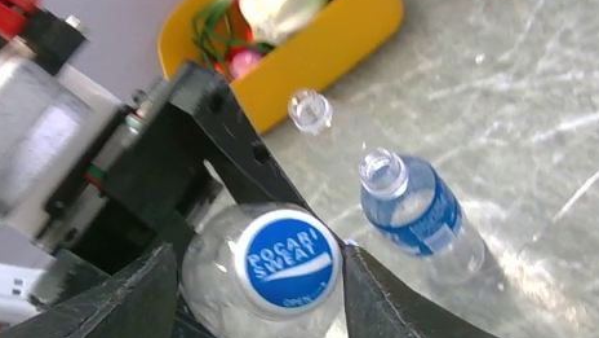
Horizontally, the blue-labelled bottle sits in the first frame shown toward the right.
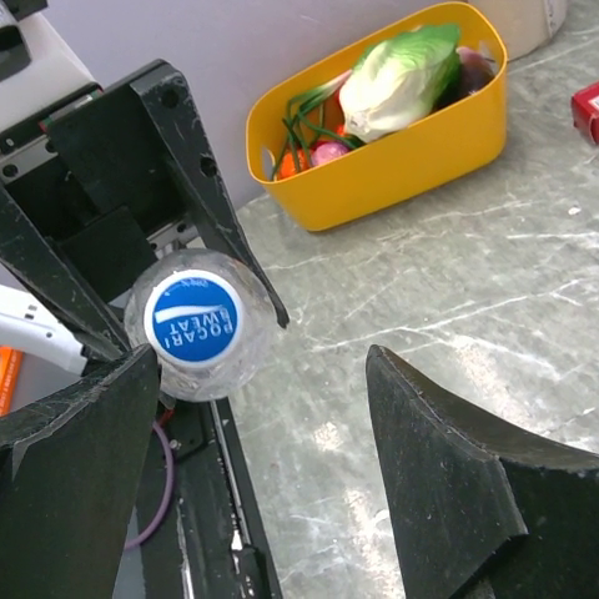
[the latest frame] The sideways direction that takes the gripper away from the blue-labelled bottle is right.
